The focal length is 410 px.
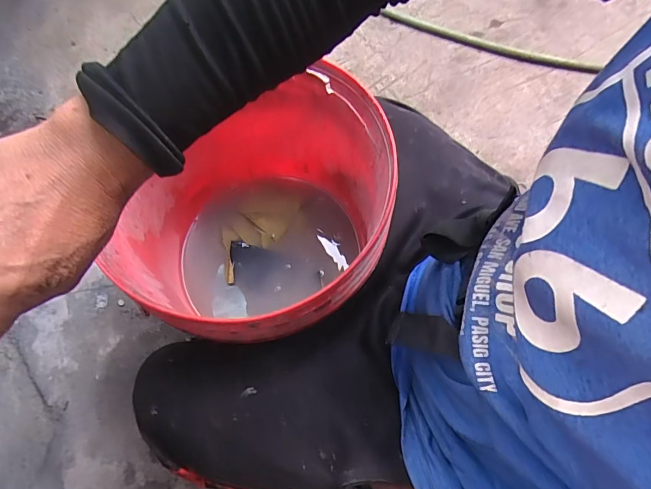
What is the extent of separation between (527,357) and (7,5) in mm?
1312

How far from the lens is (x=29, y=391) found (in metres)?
0.673

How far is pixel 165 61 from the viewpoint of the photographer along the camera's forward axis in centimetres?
22.1

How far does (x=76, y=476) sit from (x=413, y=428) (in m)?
0.558

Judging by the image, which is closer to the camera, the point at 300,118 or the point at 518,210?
the point at 518,210

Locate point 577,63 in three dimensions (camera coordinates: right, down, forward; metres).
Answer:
(0.563, -0.404, 0.920)

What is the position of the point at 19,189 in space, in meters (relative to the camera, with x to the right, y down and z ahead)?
(-0.156, -0.028, 0.210)

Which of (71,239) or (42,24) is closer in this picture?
(71,239)

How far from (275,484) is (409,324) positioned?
19.6 centimetres

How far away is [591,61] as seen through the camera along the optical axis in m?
0.922

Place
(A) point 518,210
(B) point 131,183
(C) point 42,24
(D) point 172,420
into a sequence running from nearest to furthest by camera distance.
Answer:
(B) point 131,183
(A) point 518,210
(D) point 172,420
(C) point 42,24

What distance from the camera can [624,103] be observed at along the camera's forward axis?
17.5 cm

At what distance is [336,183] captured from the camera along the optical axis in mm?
621

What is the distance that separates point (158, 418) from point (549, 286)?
0.385 meters

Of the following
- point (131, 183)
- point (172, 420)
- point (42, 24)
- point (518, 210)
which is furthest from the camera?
point (42, 24)

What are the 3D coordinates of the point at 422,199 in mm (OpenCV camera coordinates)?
(115, -54, 489)

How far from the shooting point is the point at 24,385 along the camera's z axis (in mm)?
677

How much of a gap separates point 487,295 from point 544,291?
0.197ft

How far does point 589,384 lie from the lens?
0.184 m

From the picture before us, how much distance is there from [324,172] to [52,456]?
0.605 m

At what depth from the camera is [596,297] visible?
0.570 feet

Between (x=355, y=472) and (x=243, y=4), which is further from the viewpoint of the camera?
(x=355, y=472)

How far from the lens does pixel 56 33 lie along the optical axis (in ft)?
3.072
